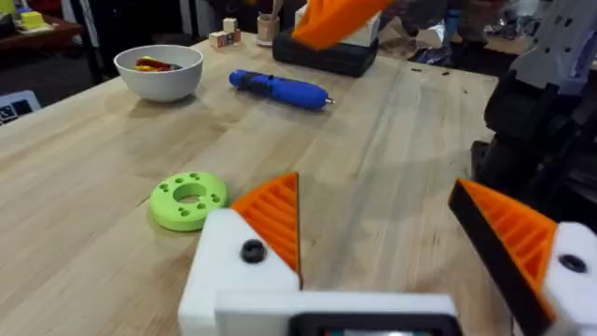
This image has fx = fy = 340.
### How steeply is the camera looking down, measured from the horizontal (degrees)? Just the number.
36

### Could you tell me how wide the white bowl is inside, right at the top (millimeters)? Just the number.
141

